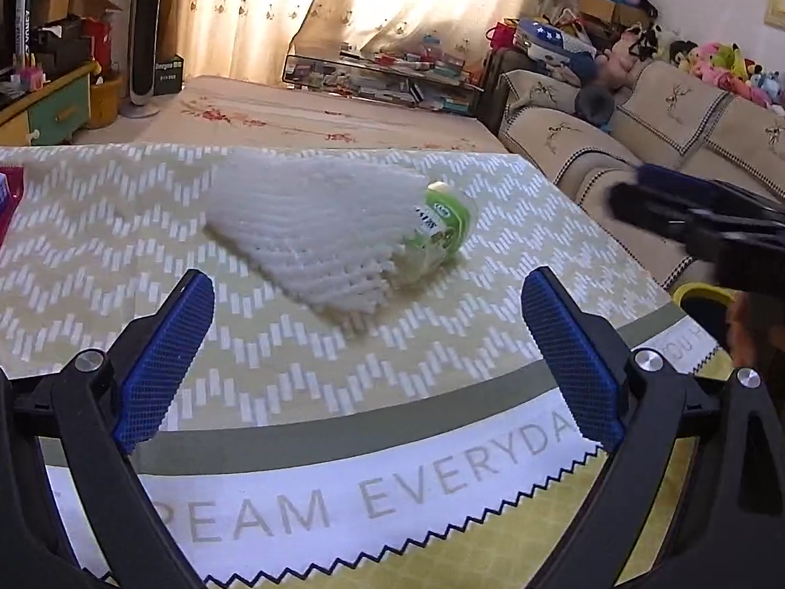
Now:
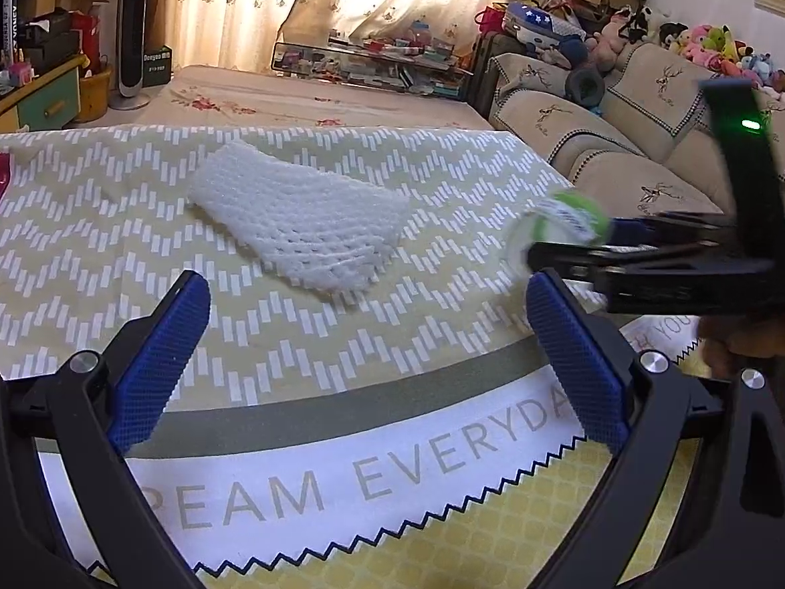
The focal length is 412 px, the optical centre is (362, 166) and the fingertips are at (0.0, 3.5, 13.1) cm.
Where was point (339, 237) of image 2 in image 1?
[349, 258]
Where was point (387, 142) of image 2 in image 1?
[398, 165]
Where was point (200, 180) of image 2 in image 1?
[213, 198]
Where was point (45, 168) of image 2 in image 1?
[58, 184]
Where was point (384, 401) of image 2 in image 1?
[390, 424]
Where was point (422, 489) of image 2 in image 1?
[424, 508]
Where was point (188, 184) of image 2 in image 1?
[201, 205]
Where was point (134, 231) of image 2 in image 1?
[147, 251]
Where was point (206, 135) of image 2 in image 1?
[219, 156]
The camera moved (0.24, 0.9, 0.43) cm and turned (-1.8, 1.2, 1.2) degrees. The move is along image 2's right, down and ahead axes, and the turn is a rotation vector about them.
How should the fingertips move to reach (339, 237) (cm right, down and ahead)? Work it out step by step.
Match in image 1: (349, 258)
Lens distortion: too large to triangulate
Depth by eye ≈ 23.4 cm
Right of the camera = (x − centre x) × depth ÷ focal length = (339 − 362) × 23.4 ÷ 412 = -1.3 cm
Down from the camera = (y − centre y) × depth ÷ focal length = (237 − 166) × 23.4 ÷ 412 = 4.0 cm
Offset = (right, down, depth) − fingertips = (-1.3, 4.0, 23.4) − (0.0, 3.5, 13.1) = (-1.3, 0.5, 10.3) cm
Between the fingers? no
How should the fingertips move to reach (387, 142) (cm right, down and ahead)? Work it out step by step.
Match in image 1: (398, 165)
Lens distortion: small
Without the rotation = (398, 165) rotated by (1.8, -1.2, -1.2) degrees = (389, 151)
Parallax in y = 151 − 142 = 9 px, too small to triangulate
Depth by eye ≈ 37.5 cm
Right of the camera = (x − centre x) × depth ÷ focal length = (387 − 362) × 37.5 ÷ 412 = 2.3 cm
Down from the camera = (y − centre y) × depth ÷ focal length = (142 − 166) × 37.5 ÷ 412 = -2.2 cm
Offset = (right, down, depth) − fingertips = (2.3, -2.2, 37.5) − (0.0, 3.5, 13.1) = (2.3, -5.7, 24.4) cm
Between the fingers? no
